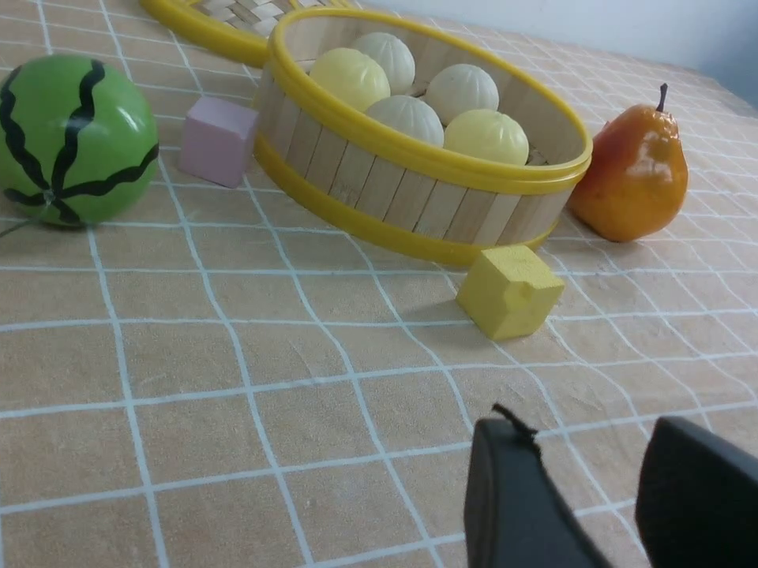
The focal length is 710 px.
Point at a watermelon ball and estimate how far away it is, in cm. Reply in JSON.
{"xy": [70, 143], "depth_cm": 28.7}
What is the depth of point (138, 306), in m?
0.307
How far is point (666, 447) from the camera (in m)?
0.106
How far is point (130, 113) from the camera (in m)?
0.302
